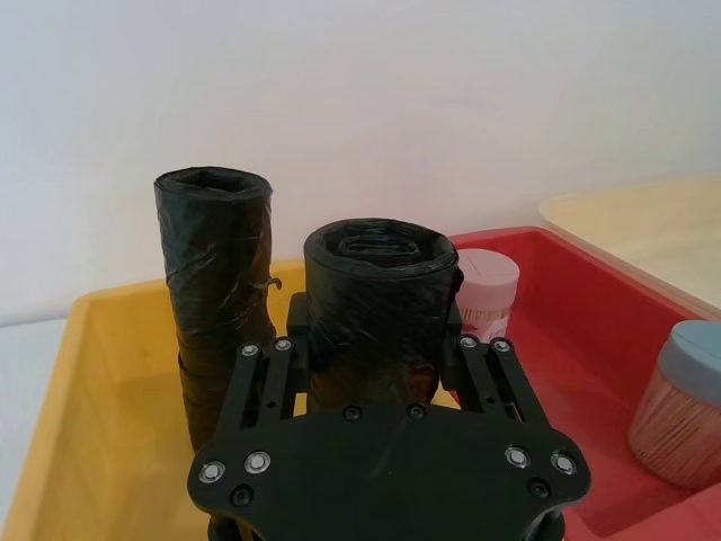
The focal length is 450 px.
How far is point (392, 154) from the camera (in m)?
0.420
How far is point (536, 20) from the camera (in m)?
0.427
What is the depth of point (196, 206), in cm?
18.9
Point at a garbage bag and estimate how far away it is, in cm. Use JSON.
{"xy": [384, 278], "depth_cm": 14.1}
